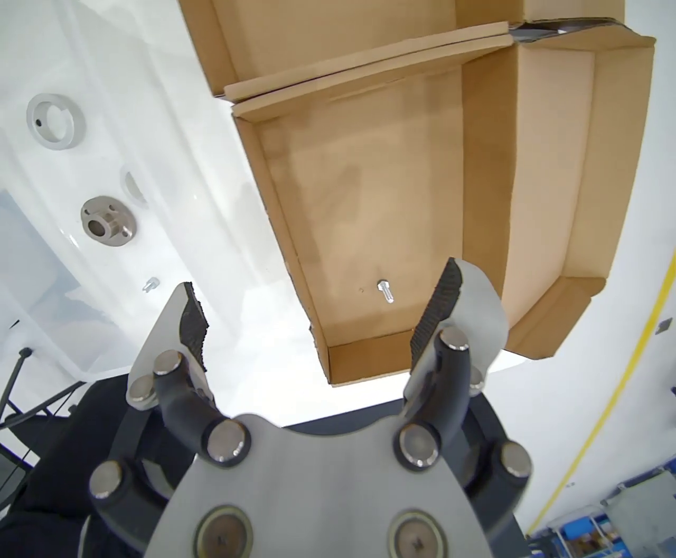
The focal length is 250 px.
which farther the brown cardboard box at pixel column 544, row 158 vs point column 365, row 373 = Point column 365, row 373
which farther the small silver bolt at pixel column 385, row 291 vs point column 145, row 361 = The small silver bolt at pixel column 385, row 291
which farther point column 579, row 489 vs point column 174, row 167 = Point column 579, row 489
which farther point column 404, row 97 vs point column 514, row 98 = Point column 404, row 97
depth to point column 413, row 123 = 0.242m
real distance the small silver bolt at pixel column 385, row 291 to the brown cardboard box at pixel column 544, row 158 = 0.219m
